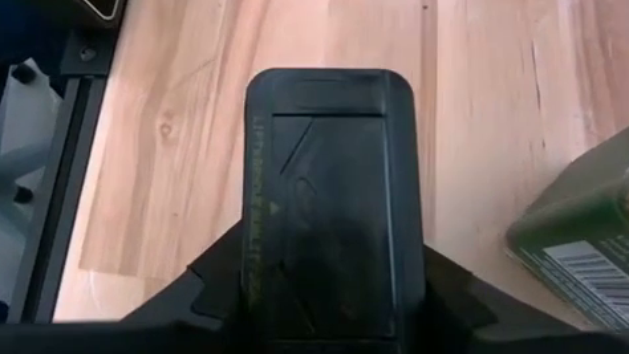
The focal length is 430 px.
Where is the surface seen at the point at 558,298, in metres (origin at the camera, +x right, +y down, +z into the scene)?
(0.077, 0.039, 0.145)

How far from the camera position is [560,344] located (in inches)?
1.88

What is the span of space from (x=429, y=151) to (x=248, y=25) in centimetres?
9.3

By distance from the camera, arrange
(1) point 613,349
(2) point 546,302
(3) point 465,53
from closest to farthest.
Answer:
1. (1) point 613,349
2. (2) point 546,302
3. (3) point 465,53

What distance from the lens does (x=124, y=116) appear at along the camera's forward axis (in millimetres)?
178

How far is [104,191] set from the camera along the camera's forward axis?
17.1 cm

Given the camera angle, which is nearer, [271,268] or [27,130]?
[271,268]

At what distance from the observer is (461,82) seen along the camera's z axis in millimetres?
166

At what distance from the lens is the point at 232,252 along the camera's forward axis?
8.1 centimetres

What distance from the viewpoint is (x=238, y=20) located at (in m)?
0.184

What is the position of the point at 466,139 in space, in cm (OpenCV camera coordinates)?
(5.5, -1.4, 16.0)

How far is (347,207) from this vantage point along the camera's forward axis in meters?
0.074

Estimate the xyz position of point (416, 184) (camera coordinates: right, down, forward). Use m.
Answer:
(0.018, 0.001, 0.078)

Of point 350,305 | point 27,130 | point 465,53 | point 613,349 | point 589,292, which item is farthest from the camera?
point 27,130

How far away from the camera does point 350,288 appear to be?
0.072m

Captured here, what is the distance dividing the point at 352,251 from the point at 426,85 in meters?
0.112

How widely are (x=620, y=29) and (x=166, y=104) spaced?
0.580 ft

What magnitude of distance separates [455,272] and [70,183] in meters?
0.160

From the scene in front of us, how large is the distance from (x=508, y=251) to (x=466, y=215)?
0.017 m

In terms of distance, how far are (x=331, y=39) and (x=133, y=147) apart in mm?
94

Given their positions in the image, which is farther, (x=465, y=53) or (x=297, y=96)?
(x=465, y=53)

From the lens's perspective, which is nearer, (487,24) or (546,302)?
(546,302)

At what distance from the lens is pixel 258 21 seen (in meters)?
0.183
